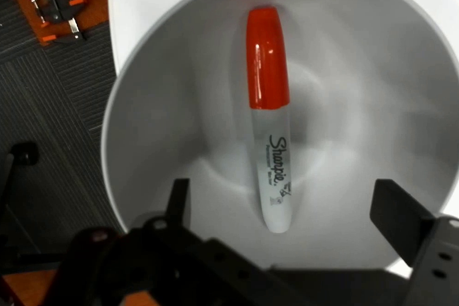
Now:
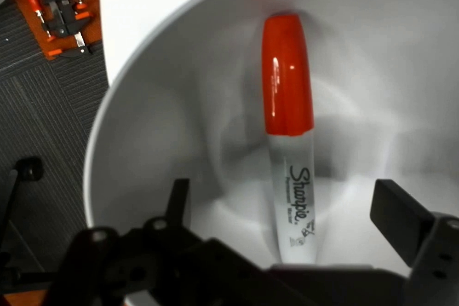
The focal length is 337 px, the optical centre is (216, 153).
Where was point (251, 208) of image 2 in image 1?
[238, 172]
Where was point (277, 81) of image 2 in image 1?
[258, 64]
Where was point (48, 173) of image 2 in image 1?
[44, 158]
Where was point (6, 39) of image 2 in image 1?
[0, 24]
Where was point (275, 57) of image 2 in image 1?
[257, 44]
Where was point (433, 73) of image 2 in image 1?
[385, 58]
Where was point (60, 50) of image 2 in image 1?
[54, 36]
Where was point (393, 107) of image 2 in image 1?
[357, 86]
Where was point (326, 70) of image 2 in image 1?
[299, 54]
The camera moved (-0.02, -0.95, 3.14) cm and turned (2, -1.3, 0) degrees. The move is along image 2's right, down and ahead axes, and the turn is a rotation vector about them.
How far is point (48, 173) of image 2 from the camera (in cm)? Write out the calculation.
Match in image 1: (44, 158)
Lens distortion: small
Corrected for the turn = (44, 158) rotated by (-2, 1.3, 0) degrees = (53, 170)
Disparity in x = 53 - 48 = 5 px, too small to triangulate
Depth ≈ 99.6 cm
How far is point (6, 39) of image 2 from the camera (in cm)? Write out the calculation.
Match in image 1: (0, 24)
Lens distortion: small
Corrected for the turn = (0, 24) rotated by (-2, 1.3, 0) degrees = (13, 39)
Disparity in x = 13 - 6 = 7 px, too small to triangulate
Depth ≈ 86.5 cm
